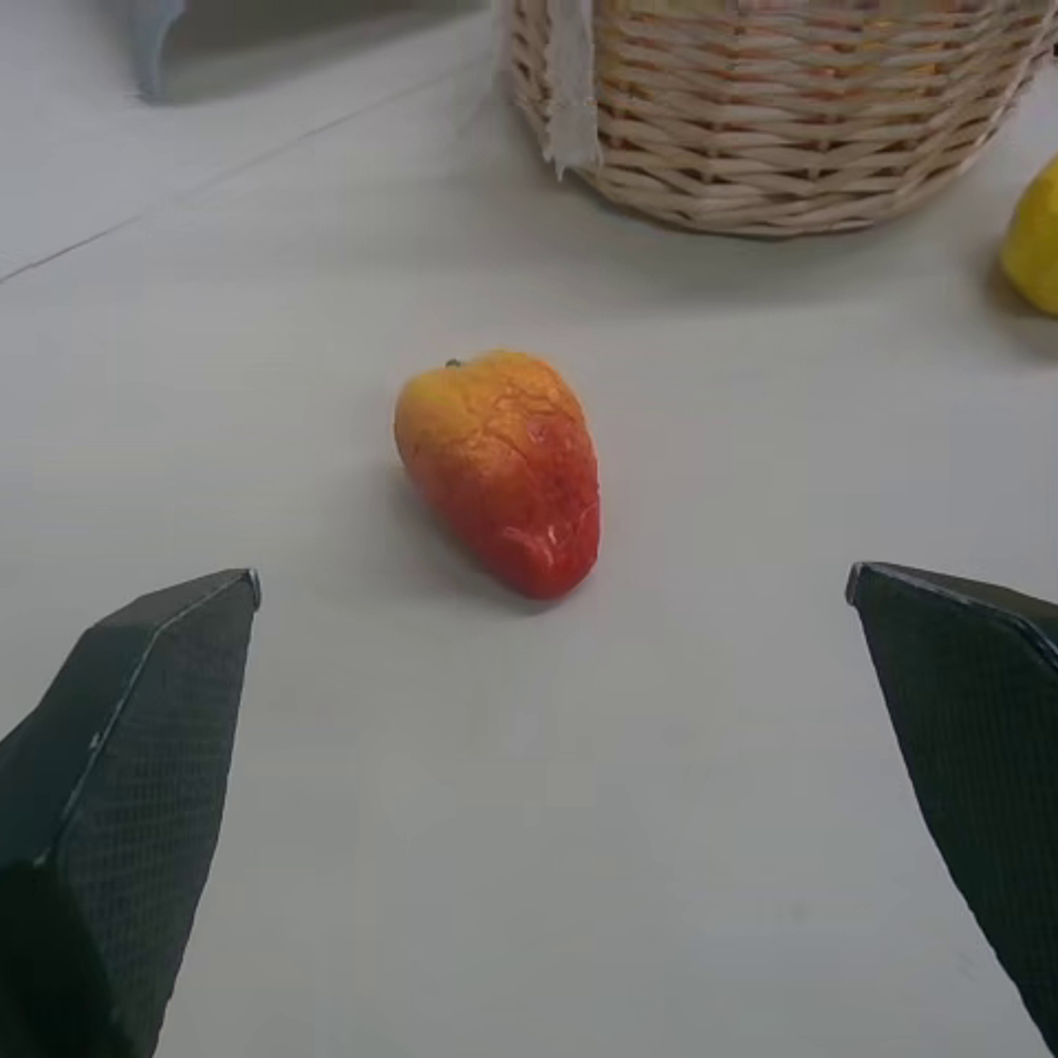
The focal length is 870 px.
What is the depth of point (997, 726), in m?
0.075
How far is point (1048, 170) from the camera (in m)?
0.295
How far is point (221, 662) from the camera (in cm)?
8.8
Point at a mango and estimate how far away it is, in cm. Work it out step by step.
Position in the image: (505, 470)
Edge pixels: (465, 361), (552, 600)
Size in pixels = √((552 - 465)² + (600 - 361)²) = 254 px
Actual size ≈ 7.1 cm
Distance from the camera = focal length · actual size / size in pixels = 870 · 7.1 / 254 = 24.3 cm
